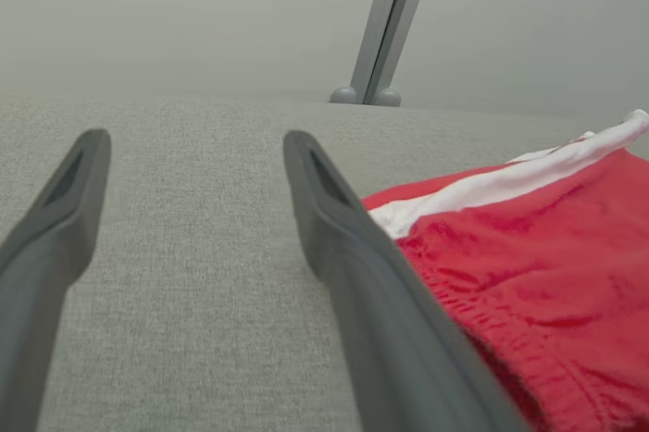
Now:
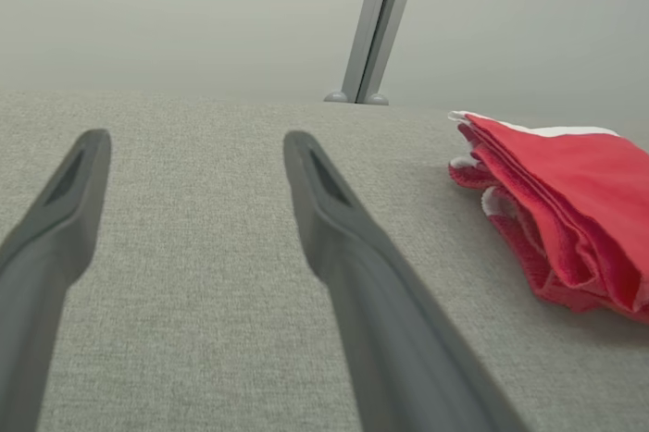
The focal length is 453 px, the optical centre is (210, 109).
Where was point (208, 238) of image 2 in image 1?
[220, 299]
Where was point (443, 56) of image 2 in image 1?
[460, 47]
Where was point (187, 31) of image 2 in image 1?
[182, 22]
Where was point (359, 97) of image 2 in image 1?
[369, 92]
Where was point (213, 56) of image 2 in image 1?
[211, 49]
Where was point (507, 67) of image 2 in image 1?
[529, 59]
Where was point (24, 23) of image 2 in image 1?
[2, 14]
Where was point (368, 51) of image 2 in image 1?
[379, 42]
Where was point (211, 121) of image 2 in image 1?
[215, 133]
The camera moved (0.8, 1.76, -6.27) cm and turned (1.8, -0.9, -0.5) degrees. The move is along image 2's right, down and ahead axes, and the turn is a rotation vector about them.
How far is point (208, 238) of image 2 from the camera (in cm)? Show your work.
Same point in image 1: (220, 299)
Lens distortion: small
Without the rotation = (220, 299) rotated by (-1.8, 0.9, 0.5) degrees = (226, 316)
Parallax in y = 316 - 238 = 78 px
Pixels from centre = 316 - 109 = 207 px
Depth = (focal length * move down - pixels from centre * move ahead) / parallax = (453 * 1.76 - 207 * (-6.27)) / 78 = (797.28 - (-1297.89)) / 78 = 2095.17 / 78 = 26.9 cm
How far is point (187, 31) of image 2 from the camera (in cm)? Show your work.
Same point in image 1: (182, 22)
Lens distortion: small
Without the rotation = (182, 22) rotated by (-1.8, 0.9, 0.5) degrees = (190, 37)
Parallax in y = 37 - 31 = 6 px, too small to triangulate
Depth ≈ 72.3 cm
